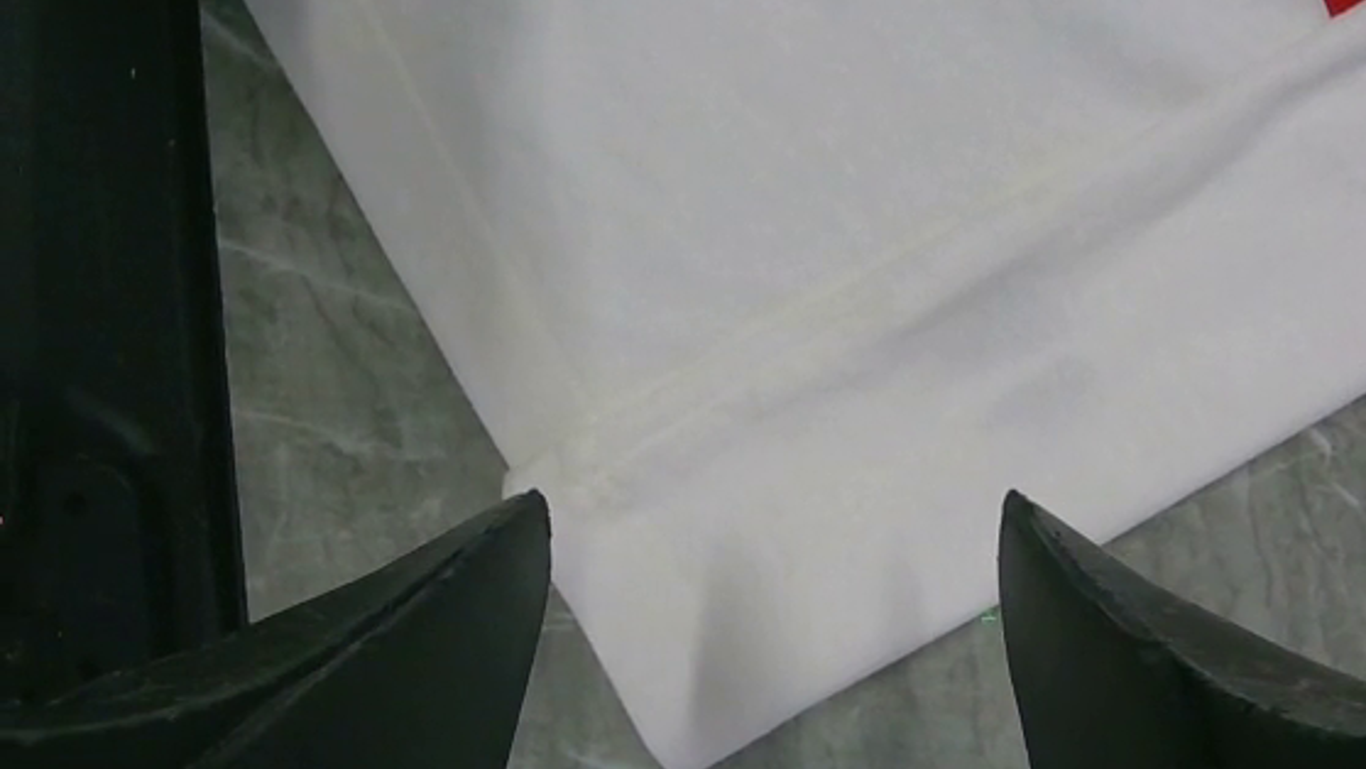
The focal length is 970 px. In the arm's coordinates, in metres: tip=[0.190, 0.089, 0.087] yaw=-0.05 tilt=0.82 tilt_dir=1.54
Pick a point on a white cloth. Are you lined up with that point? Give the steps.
White cloth: at (836, 184)
Spot straight below the gripper: (790, 459)
Error right in the image ≈ 0.011 m
Error up in the image ≈ 0.065 m
Image right, in the arm's axes = (cos(yaw), sin(yaw)) = (cos(-0.05), sin(-0.05)) = (0.999, -0.050)
Image up, in the arm's axes = (-sin(yaw), cos(yaw)) = (0.050, 0.999)
Move = error right × image right + error up × image up = 0.011 × (0.999, -0.050) + 0.065 × (0.050, 0.999) = (0.014, 0.064) m
Goal = tip + move = (0.190, 0.089) + (0.014, 0.064) = (0.204, 0.153) m
Distance to move = √(0.014² + 0.064²) = 0.066 m
Lined up (within 0.02 m)? 0.066 ≥ 0.02, so no
